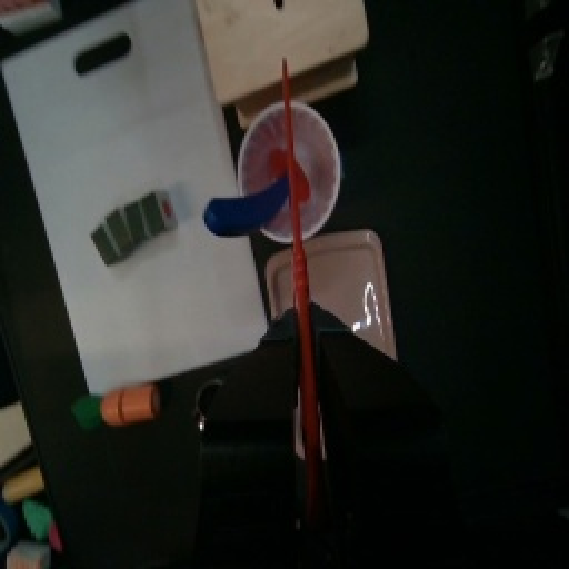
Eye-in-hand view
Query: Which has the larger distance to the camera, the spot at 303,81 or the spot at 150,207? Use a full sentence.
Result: Of the spot at 303,81 and the spot at 150,207, the one sitting further away is the spot at 150,207.
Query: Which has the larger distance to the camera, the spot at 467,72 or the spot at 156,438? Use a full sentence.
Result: Of the spot at 467,72 and the spot at 156,438, the one sitting further away is the spot at 156,438.
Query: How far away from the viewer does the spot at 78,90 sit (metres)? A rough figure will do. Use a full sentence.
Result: The scene depth at the spot at 78,90 is 0.45 meters.
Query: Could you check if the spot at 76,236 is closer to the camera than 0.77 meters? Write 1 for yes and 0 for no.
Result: 1
